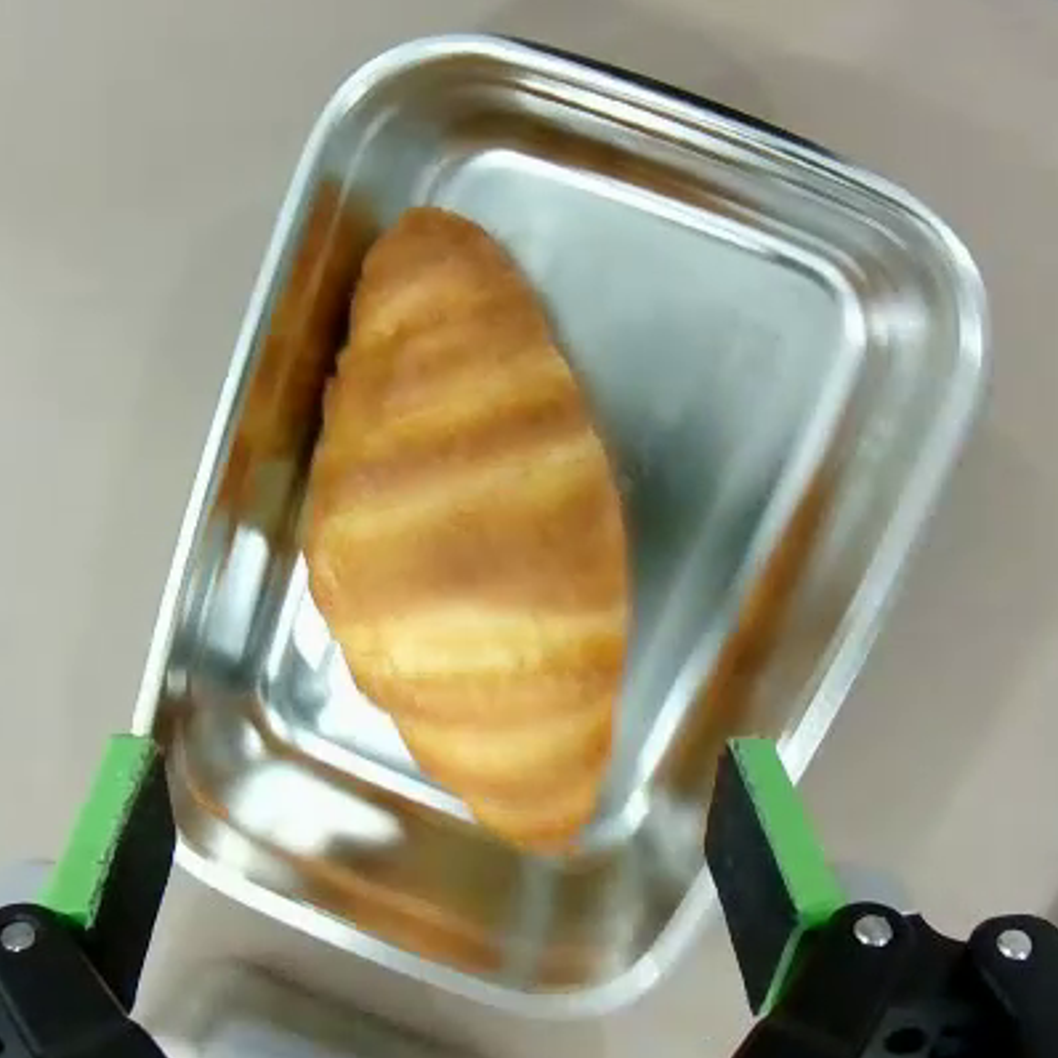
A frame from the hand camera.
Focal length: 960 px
(1) Would a 100 mm slot accommodate the bread widthwise?
Solution: yes
(2) how long the bread is? A rough figure will do.
Solution: 126 mm
